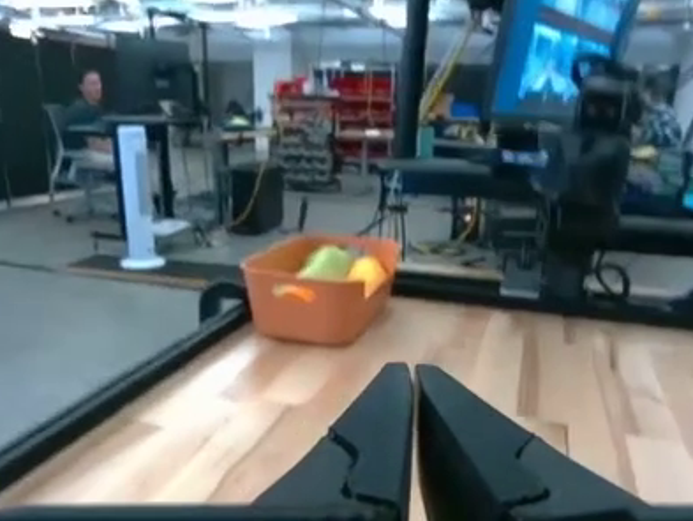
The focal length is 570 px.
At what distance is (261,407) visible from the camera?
0.426m

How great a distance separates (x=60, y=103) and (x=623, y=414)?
193.25 inches

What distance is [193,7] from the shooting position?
4.344 m

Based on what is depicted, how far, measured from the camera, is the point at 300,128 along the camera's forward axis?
13.568ft

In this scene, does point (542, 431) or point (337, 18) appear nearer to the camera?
point (542, 431)

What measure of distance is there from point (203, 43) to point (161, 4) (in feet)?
1.875

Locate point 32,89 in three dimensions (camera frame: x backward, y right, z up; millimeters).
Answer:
(-4350, -2339, 1272)

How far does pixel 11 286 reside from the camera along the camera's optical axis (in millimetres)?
2874

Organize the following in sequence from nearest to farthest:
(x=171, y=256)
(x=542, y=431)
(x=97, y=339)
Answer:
(x=542, y=431), (x=97, y=339), (x=171, y=256)

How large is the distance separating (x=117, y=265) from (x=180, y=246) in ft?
1.457

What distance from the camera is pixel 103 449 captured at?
1.250 feet

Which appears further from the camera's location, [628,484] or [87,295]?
[87,295]

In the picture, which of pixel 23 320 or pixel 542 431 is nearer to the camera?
pixel 542 431

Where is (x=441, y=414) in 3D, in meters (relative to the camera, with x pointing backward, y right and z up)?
(-0.081, 0.014, -0.022)

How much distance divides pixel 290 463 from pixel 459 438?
314 millimetres

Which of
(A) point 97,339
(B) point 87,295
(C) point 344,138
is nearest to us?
(A) point 97,339

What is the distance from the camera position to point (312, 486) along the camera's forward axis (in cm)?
6.0

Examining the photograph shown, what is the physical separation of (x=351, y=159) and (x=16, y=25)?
2659mm

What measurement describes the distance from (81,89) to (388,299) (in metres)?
4.660

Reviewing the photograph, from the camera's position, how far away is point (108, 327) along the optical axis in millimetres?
2416

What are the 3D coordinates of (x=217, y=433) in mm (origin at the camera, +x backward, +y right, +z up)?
(-396, -90, -121)

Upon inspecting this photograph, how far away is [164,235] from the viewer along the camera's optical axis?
357.1 cm

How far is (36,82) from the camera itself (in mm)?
4355
